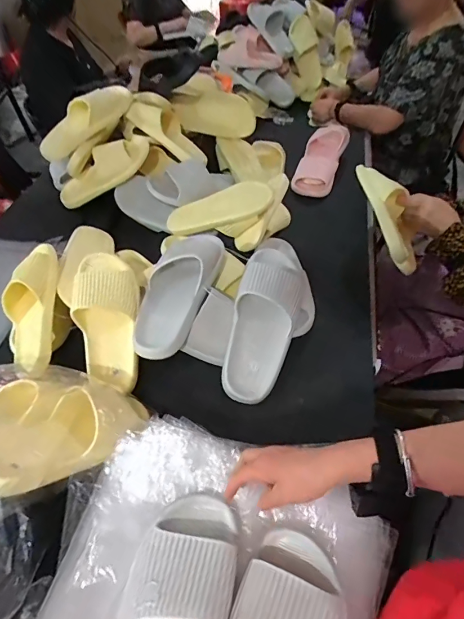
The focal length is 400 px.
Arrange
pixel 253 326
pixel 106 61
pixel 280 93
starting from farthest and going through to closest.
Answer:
pixel 106 61
pixel 280 93
pixel 253 326

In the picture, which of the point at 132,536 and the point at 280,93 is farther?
the point at 280,93

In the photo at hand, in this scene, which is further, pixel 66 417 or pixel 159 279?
pixel 159 279

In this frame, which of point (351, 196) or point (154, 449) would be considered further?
point (351, 196)

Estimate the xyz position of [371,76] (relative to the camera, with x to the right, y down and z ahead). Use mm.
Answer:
(545, -910, 1566)

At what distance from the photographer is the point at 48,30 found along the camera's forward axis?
166.2cm

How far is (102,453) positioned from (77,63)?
1827 millimetres

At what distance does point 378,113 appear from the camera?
1278 millimetres

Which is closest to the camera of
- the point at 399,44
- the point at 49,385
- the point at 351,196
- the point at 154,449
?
the point at 154,449

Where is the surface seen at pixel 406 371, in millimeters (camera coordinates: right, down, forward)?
(415, 147, 955)

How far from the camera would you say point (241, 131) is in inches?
43.86

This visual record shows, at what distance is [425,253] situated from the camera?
0.835 meters

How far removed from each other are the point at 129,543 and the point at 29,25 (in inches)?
79.92

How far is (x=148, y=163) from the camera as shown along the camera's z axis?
105.7 cm

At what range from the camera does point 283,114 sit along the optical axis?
5.359 feet

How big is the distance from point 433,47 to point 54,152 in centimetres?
108.0

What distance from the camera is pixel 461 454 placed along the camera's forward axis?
0.369 meters

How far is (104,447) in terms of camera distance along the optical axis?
51.4cm

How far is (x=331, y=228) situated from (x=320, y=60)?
1.188 m

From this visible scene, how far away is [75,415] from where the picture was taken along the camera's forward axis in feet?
1.759

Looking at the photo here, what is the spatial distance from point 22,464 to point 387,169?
137.8 cm

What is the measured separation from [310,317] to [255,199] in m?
0.290

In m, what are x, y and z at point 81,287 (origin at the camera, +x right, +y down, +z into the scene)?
(-0.249, -0.036, 0.664)
